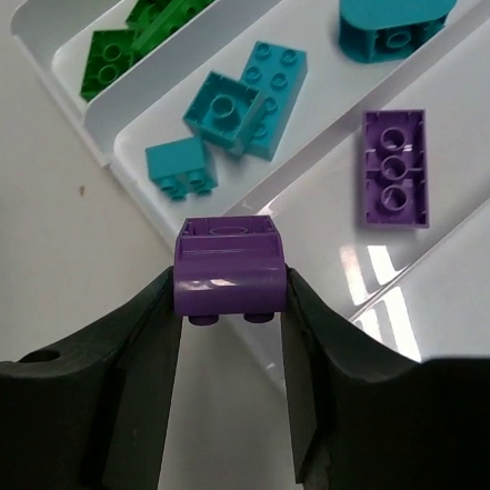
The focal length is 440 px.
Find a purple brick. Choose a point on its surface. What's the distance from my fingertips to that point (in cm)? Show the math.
Where the fingertips would meet: pixel (232, 278), depth ~ 14.9 cm
Purple brick: pixel (396, 142), depth ~ 23.2 cm
Ahead = object depth - fingertip depth = 23.2 - 14.9 = 8.3 cm
Right of the fingertips ~ 8.3 cm
Down from the fingertips ~ -6.3 cm
Distance = sqrt(ahead**2 + right**2 + down**2) = sqrt(8.3**2 + 8.3**2 + (-6.3)**2) = 13.3 cm
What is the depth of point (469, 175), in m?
0.24
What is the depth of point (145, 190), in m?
0.27
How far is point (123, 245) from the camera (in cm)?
26.5
